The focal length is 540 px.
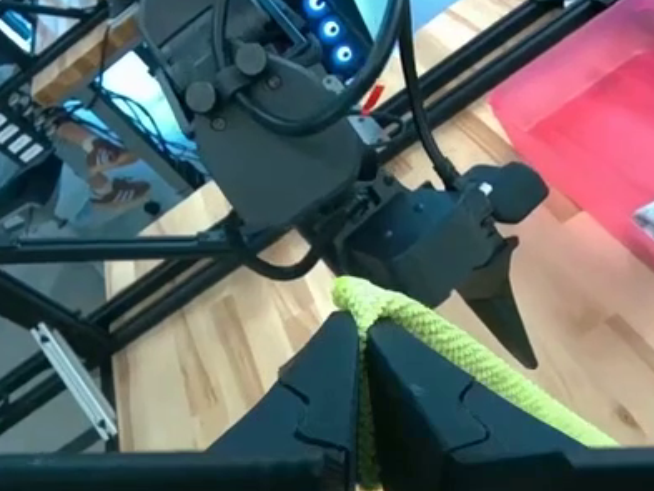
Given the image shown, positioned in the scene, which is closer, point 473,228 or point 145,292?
point 473,228

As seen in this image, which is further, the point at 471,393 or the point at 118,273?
the point at 118,273

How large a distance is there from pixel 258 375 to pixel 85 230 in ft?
5.346

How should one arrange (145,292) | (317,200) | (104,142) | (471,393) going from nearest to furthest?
(471,393), (317,200), (145,292), (104,142)

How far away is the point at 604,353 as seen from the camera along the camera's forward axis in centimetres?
42.5

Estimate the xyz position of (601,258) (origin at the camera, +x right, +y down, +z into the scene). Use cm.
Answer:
(23.9, 1.2, 46.6)

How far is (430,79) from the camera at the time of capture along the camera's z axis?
650 millimetres

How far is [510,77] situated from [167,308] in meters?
0.479

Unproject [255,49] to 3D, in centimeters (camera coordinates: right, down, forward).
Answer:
(-2.9, -7.9, 21.7)

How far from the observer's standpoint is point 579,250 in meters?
0.480

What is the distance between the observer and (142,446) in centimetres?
57.4

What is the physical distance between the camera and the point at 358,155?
0.223m

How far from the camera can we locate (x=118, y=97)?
5.261ft

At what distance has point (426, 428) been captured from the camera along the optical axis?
0.067 m

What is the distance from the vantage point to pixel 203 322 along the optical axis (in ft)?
2.087

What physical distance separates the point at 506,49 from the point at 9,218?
1.766 m

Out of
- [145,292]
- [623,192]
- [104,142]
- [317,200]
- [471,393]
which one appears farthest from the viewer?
[104,142]

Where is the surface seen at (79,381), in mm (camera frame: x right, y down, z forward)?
(-278, 153, 597)

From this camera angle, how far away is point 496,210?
0.312 metres

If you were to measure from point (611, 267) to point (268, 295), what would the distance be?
0.348m

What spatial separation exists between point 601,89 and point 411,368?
1.915 ft

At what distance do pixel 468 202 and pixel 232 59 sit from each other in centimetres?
12.8
